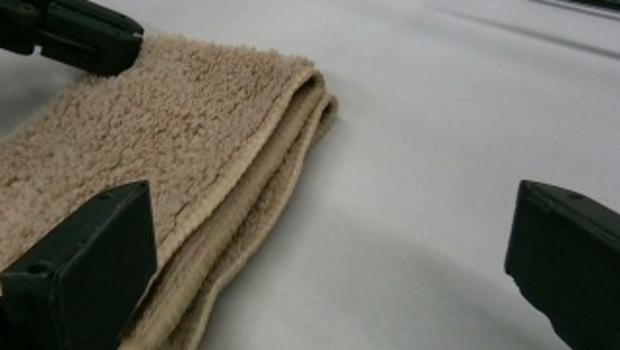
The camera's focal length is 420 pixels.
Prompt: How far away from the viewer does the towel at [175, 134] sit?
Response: 16.1 cm, roughly.

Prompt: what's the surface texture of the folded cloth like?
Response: It has a fuzzy, looped terry texture.

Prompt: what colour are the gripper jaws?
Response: black

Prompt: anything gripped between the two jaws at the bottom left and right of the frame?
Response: no, nothing gripped between them

